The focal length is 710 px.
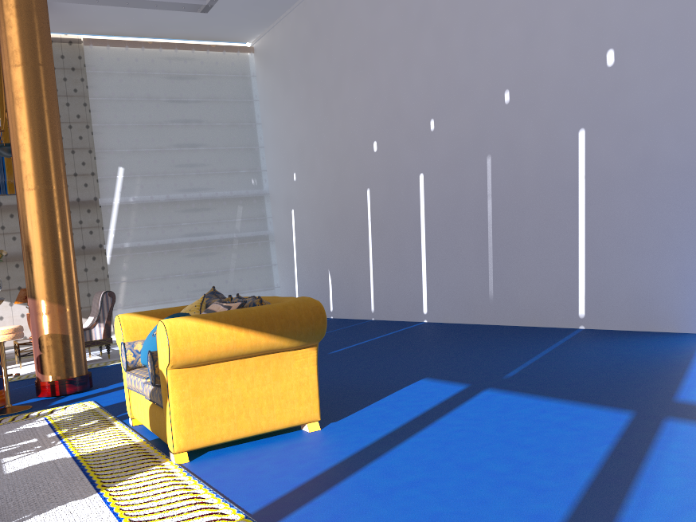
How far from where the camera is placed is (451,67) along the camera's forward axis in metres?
9.27

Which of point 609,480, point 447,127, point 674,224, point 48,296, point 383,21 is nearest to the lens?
point 609,480

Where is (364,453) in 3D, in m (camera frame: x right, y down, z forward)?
(0.09, 1.04, 3.85)

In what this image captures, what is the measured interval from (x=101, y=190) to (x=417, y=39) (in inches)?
271

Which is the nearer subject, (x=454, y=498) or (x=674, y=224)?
(x=454, y=498)

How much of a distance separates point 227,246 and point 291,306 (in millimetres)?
10449

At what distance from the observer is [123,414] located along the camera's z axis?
579cm

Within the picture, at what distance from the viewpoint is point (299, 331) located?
13.9 ft

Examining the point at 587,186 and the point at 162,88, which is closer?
the point at 587,186

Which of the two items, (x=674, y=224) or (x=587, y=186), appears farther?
(x=587, y=186)

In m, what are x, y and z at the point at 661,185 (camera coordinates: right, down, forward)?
(2.99, -0.72, 6.70)

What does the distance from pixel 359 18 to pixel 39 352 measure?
7.03 m

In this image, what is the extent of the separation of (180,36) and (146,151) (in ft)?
8.01

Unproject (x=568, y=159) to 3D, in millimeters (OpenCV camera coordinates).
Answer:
(2411, -1104, 7672)

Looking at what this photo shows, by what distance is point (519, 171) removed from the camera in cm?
836

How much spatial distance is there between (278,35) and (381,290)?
5.80 m

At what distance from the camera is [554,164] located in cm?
786

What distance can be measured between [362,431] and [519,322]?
188 inches

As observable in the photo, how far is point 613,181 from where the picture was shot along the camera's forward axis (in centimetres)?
718

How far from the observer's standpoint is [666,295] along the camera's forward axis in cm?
678

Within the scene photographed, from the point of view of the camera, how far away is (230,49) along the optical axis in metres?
14.7

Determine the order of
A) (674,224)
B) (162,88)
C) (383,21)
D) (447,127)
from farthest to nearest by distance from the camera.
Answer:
(162,88)
(383,21)
(447,127)
(674,224)

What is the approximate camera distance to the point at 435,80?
9593 millimetres
